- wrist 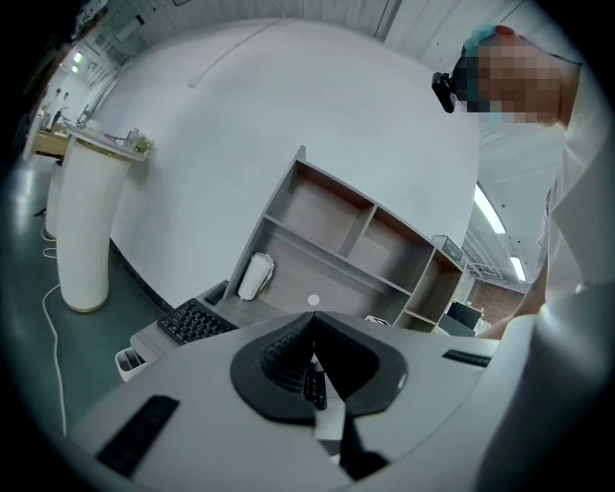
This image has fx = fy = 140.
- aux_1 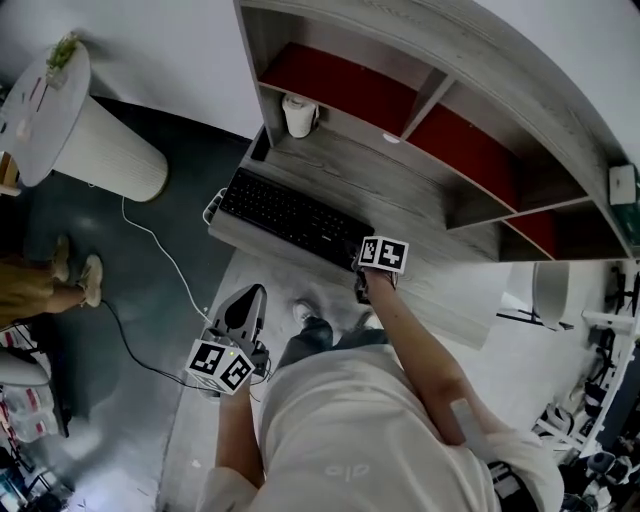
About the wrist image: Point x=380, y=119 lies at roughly 55.4 cm from the camera.
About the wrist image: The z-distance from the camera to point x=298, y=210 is 59.8 cm.
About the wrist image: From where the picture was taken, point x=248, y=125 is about 55.0 cm away.
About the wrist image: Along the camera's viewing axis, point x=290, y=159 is 57.2 cm out.
